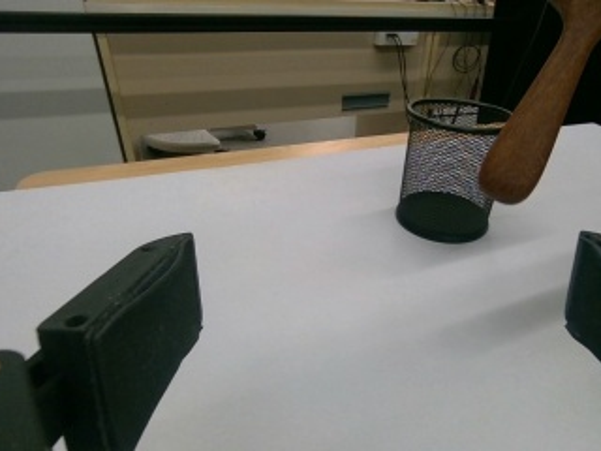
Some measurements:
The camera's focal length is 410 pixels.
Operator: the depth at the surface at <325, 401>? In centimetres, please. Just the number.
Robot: 20.3
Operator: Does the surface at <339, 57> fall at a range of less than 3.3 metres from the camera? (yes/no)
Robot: yes
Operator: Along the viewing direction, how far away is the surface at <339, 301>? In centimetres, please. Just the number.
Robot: 26.6
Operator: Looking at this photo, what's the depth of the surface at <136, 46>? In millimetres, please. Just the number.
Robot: 1249
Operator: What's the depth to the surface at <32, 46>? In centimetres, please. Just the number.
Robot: 115.3
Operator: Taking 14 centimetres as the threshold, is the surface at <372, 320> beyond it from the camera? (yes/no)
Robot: yes
